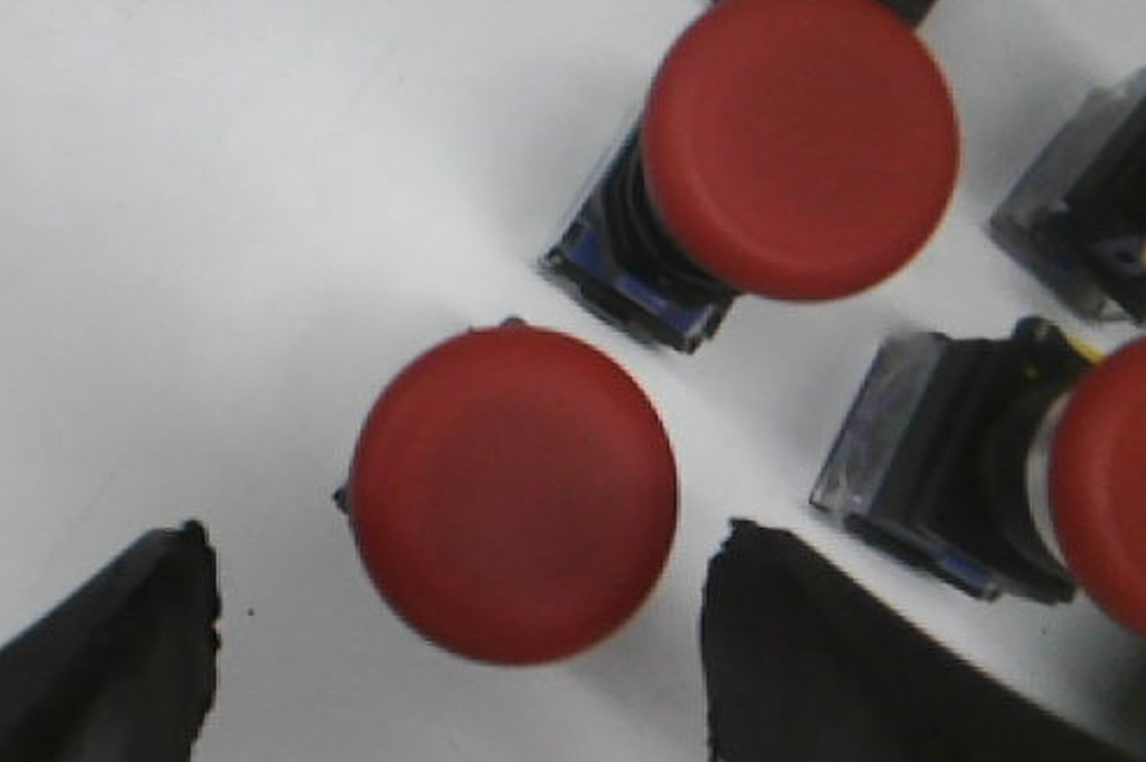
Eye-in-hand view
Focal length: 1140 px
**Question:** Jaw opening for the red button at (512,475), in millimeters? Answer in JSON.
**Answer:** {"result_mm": 38}

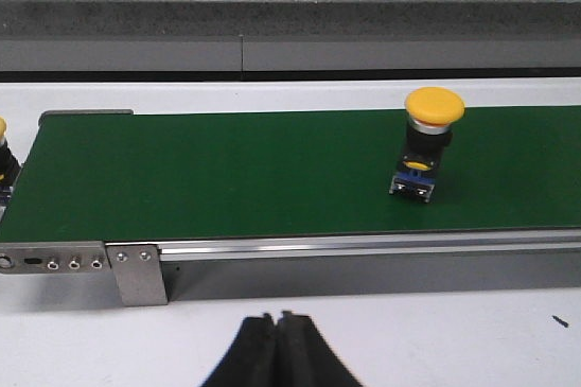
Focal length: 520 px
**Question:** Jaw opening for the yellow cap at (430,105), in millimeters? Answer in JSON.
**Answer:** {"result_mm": 36}

